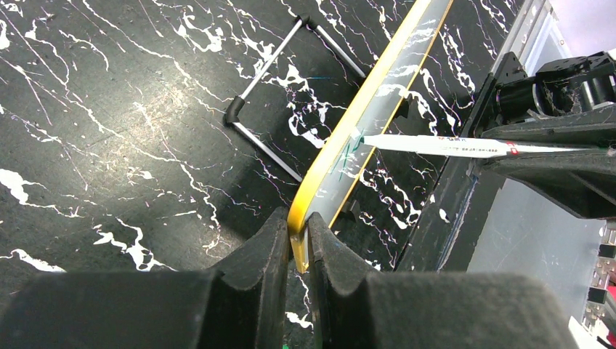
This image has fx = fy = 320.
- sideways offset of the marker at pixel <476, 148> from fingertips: right by 9 cm
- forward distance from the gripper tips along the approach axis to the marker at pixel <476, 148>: 4 cm
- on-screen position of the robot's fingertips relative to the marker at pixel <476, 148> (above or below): below
